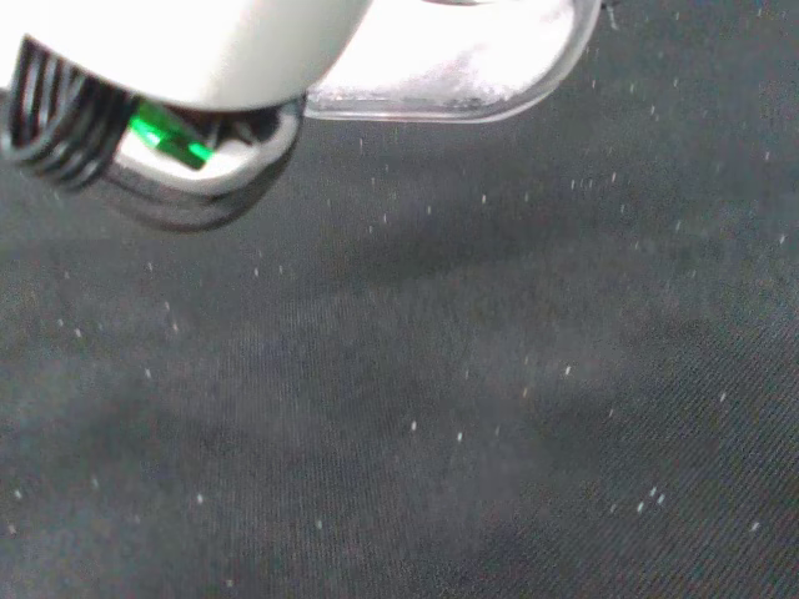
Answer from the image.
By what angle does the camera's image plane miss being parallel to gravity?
41°
